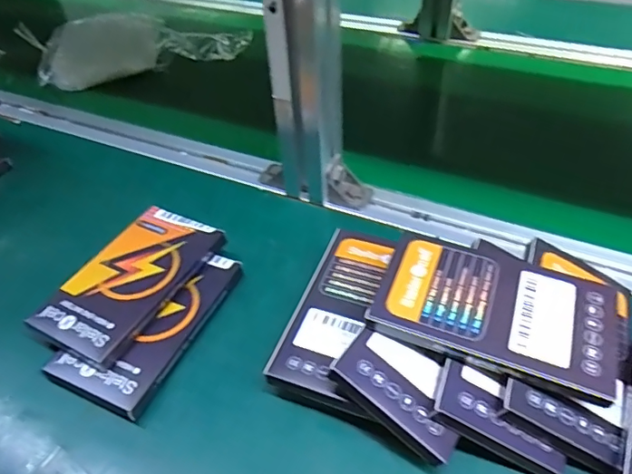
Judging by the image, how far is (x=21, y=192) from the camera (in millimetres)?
533

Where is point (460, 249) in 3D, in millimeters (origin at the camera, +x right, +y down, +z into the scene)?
(93, 8, 332)

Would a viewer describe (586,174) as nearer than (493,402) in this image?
No

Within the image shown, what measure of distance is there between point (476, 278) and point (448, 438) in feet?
0.31

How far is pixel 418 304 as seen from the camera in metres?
0.30

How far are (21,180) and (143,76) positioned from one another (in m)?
0.19

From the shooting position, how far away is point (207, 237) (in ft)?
1.28

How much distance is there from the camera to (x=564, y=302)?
0.977 feet

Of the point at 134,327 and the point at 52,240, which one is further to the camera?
the point at 52,240

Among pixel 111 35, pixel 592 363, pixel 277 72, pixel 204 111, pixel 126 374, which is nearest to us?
pixel 592 363

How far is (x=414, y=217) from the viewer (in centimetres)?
44.3

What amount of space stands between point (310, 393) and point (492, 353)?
0.11 meters

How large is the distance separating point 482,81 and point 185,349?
55.0 centimetres

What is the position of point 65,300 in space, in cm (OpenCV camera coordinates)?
(-17.8, 4.5, 35.7)

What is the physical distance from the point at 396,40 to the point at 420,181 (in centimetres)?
22.3

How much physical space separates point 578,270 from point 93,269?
0.34 metres

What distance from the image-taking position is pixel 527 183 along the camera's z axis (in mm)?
769

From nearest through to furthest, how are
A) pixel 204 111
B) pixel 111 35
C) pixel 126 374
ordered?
pixel 126 374 → pixel 111 35 → pixel 204 111

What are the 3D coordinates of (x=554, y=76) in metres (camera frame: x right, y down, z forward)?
(0.298, -0.200, 0.646)

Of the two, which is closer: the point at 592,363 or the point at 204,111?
the point at 592,363

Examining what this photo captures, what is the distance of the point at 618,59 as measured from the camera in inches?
24.21

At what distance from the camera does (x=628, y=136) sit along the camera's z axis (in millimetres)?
641

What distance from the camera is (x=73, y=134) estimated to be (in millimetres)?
553
